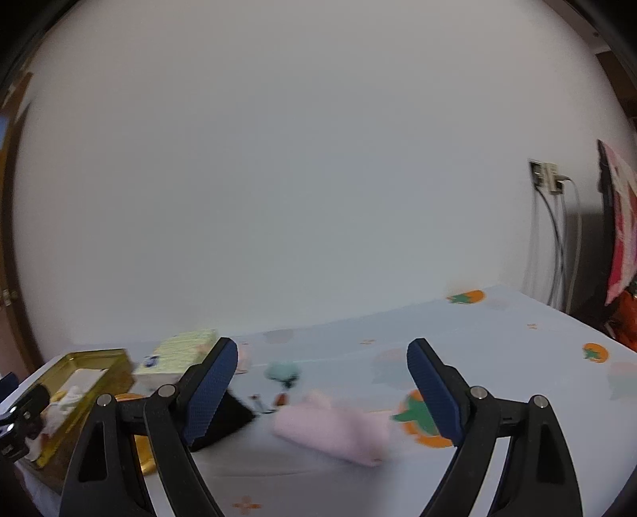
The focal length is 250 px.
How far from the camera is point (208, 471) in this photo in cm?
15.3

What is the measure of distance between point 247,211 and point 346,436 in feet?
1.198

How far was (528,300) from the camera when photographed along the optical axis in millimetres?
359

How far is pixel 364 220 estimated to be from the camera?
0.421 m

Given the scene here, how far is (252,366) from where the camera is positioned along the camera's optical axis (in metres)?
0.341

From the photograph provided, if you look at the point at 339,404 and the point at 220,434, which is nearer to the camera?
the point at 220,434

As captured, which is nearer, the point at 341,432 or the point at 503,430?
the point at 503,430

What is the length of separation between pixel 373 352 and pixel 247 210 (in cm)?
30.7

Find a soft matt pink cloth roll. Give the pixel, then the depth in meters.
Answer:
(335, 430), 0.182 meters

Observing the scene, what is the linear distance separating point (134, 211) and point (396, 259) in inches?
20.81

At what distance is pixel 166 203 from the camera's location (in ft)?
1.251

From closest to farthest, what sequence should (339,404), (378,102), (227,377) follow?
(227,377), (339,404), (378,102)

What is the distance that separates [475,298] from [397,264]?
0.189 metres

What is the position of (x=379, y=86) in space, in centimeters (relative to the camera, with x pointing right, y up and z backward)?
(11.4, 35.6, -35.6)

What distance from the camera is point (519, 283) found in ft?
1.595

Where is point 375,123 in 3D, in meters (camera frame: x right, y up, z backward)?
(0.102, 0.273, -0.377)

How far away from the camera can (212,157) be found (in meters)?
0.369

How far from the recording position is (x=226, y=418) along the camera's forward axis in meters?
0.216
